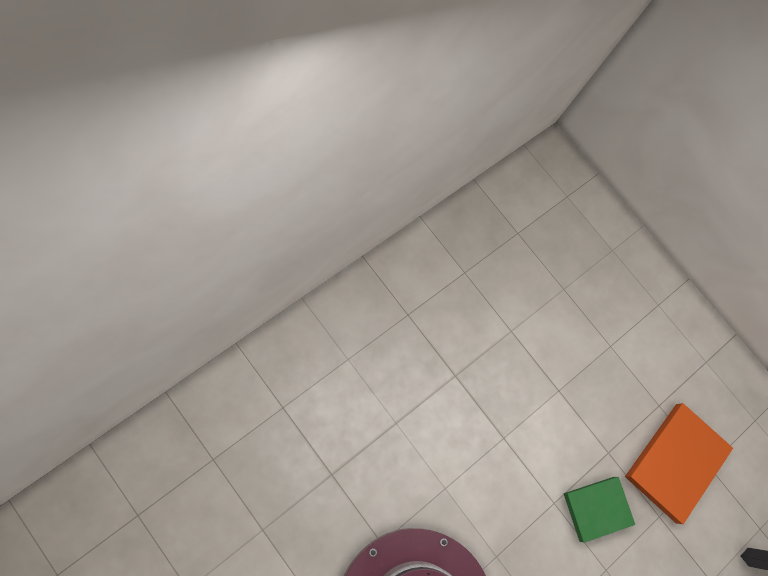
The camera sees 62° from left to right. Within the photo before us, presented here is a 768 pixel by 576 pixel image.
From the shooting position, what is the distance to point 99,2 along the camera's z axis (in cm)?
64.3

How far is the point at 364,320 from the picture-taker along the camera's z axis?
8.219 feet

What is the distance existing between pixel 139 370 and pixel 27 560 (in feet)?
2.749

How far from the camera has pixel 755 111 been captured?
6.788ft

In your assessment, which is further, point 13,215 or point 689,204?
point 689,204

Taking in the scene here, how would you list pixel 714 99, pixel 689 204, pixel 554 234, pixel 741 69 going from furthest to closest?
pixel 554 234
pixel 689 204
pixel 714 99
pixel 741 69

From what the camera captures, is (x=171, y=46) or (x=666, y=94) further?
(x=666, y=94)

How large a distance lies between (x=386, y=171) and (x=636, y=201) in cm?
144.3

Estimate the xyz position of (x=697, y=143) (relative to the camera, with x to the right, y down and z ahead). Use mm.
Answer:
(1133, -522, 2326)

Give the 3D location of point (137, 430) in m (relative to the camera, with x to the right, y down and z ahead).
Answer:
(-0.870, 0.503, 2.271)

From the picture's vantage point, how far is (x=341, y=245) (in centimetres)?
219.7

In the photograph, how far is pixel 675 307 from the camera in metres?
2.728

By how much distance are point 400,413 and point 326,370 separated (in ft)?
1.060

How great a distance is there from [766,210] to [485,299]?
3.422 ft

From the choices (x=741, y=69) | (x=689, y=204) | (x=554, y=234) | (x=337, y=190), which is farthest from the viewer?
(x=554, y=234)

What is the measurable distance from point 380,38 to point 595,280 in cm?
187.8

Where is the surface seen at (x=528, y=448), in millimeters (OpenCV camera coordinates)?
(554, 616, 2467)

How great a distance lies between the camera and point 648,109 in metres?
2.417

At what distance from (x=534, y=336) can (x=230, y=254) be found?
146.6cm

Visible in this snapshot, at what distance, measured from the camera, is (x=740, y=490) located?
255.2 centimetres

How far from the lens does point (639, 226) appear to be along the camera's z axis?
2.808 meters

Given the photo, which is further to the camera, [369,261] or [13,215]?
[369,261]

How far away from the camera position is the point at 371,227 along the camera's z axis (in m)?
2.264
